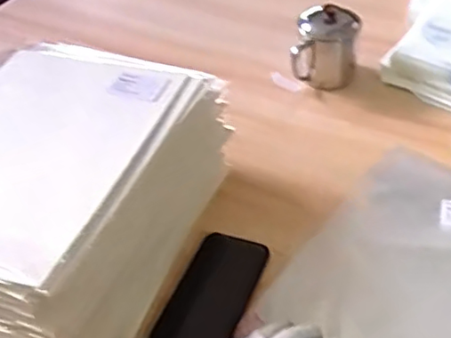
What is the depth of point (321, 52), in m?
0.835
